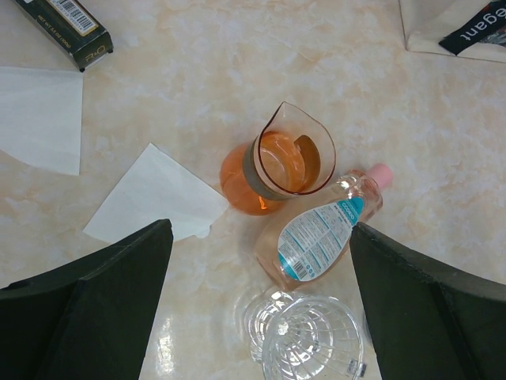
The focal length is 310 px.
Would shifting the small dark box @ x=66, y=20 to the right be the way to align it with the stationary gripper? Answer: yep
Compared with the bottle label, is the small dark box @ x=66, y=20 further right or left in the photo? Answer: left
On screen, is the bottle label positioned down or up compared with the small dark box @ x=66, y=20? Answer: down
